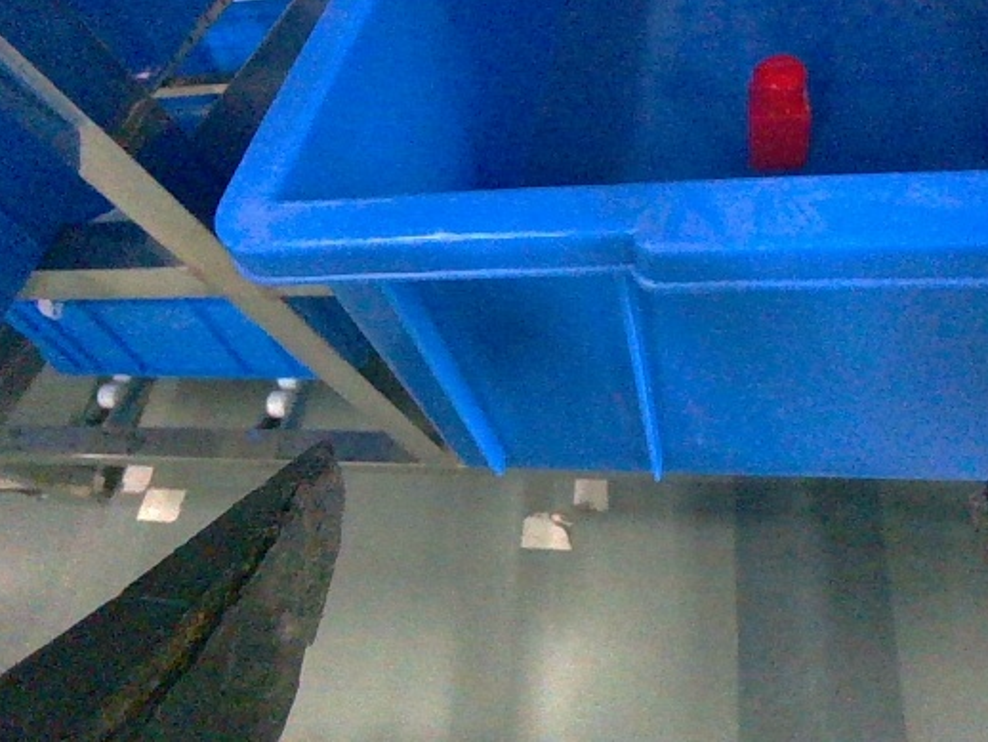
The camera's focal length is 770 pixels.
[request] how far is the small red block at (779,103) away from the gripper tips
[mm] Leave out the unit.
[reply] 314
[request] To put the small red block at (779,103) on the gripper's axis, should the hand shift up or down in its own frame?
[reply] down
